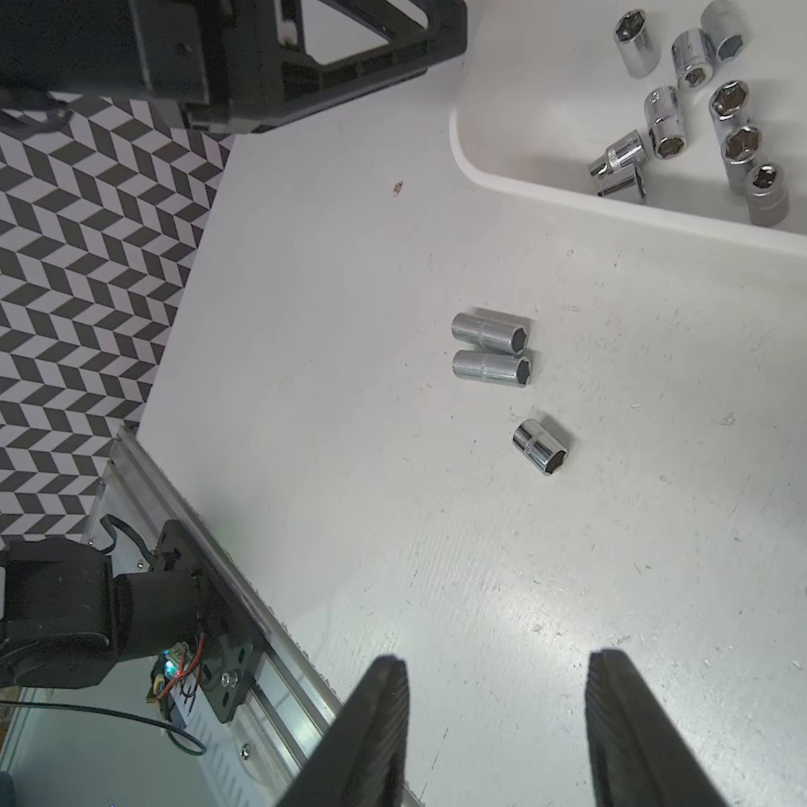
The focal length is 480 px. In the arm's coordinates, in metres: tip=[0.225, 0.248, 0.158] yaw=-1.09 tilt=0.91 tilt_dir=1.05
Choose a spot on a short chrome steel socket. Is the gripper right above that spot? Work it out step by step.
Short chrome steel socket: at (659, 106)
Spot straight below the gripper: (656, 591)
Gap right in the picture ≈ 0.026 m
Gap up in the picture ≈ 0.211 m
Picture right, in the arm's axes = (cos(yaw), sin(yaw)) = (cos(-1.09), sin(-1.09)) = (0.462, -0.887)
Picture up, in the arm's axes = (-sin(yaw), cos(yaw)) = (0.887, 0.462)
Move = gap right × picture right + gap up × picture up = 0.026 × (0.462, -0.887) + 0.211 × (0.887, 0.462) = (0.199, 0.074) m
Goal = tip + move = (0.225, 0.248) + (0.199, 0.074) = (0.424, 0.322) m
Length of the move = √(0.199² + 0.074²) = 0.212 m
Lined up (within 0.02 m)? 0.212 ≥ 0.02, so no
